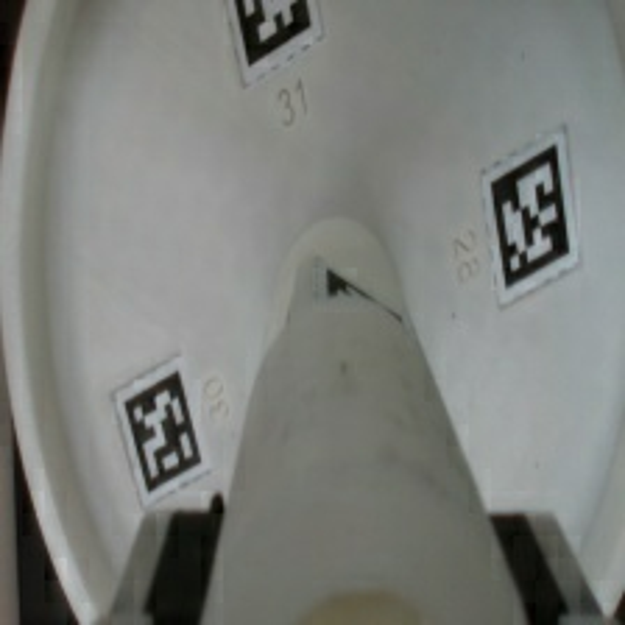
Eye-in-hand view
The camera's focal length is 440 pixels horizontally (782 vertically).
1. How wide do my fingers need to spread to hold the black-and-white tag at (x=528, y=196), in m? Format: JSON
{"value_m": 0.025}
